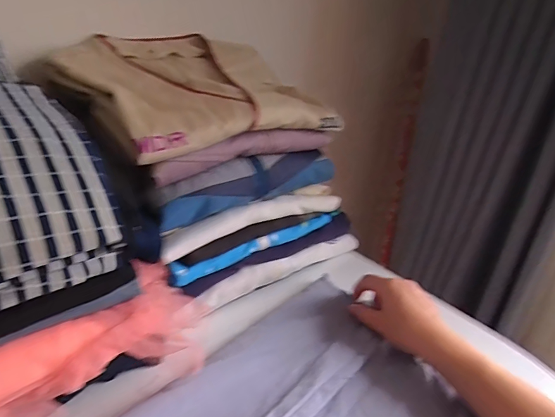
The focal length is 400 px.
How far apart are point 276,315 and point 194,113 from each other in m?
0.25

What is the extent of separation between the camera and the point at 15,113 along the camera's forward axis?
0.27 meters

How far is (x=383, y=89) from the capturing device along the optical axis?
105.9cm

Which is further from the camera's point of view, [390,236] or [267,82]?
[390,236]

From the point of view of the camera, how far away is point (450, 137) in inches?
33.26

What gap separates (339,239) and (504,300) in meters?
0.58

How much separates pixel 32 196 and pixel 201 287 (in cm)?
26.2

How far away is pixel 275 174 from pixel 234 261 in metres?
0.12

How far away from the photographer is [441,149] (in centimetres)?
86.6

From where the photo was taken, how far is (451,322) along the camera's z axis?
1.730 feet

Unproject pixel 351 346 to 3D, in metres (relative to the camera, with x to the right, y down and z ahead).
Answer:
(0.082, 0.154, 0.444)

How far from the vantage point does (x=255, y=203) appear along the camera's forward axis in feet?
1.62

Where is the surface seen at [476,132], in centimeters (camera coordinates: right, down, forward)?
(40.1, -15.2, 80.6)

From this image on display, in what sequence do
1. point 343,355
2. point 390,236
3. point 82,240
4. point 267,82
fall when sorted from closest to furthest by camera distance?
point 82,240
point 343,355
point 267,82
point 390,236

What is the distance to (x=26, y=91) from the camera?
31.0cm

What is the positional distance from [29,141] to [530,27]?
790 millimetres

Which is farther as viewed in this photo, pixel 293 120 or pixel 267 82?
pixel 267 82

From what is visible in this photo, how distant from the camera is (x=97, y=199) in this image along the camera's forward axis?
25.6 cm

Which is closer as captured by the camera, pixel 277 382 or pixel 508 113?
pixel 277 382

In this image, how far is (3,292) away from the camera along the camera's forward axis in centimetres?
22.7

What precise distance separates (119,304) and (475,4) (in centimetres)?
80.8

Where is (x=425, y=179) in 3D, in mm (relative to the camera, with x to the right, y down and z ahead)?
(344, -68, 929)

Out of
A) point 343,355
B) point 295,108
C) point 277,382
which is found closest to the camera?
point 277,382
